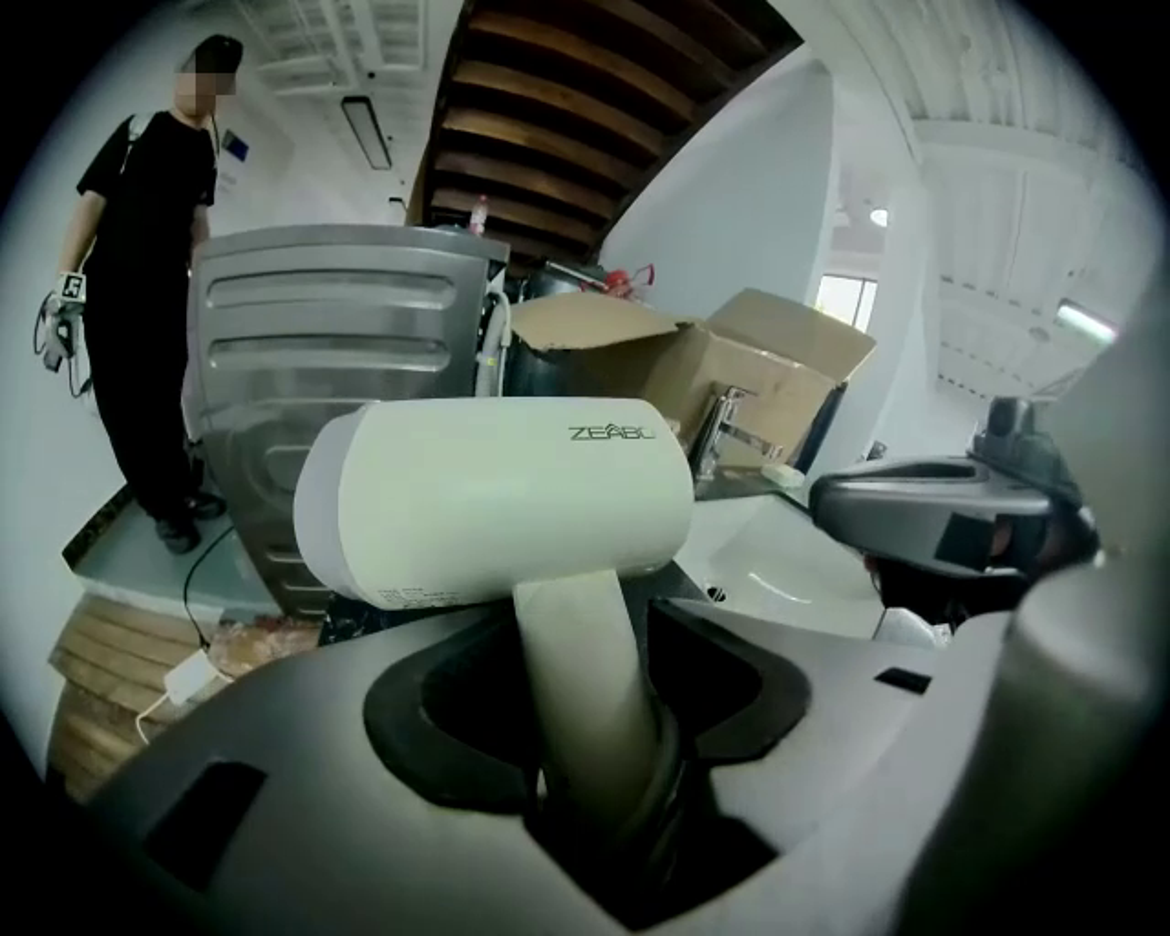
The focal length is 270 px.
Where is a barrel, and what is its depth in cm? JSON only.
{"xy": [492, 501], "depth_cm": 8.2}
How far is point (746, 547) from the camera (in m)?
0.510
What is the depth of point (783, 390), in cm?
51.1
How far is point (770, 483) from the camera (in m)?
0.572
